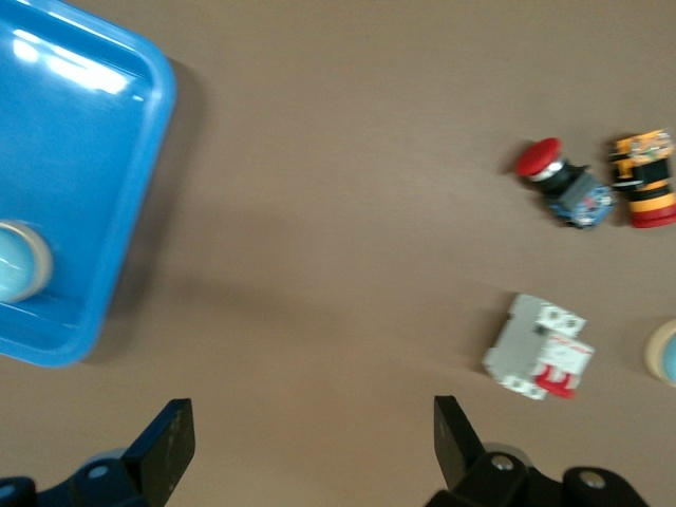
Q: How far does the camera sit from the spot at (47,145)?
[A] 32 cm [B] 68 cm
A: A
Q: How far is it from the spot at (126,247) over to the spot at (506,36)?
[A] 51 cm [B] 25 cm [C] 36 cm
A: C
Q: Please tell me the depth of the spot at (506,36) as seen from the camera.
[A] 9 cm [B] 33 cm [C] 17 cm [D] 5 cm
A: B
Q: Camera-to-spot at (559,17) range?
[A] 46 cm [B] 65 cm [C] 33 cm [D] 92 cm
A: C
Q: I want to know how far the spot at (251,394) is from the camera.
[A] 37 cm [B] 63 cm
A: A
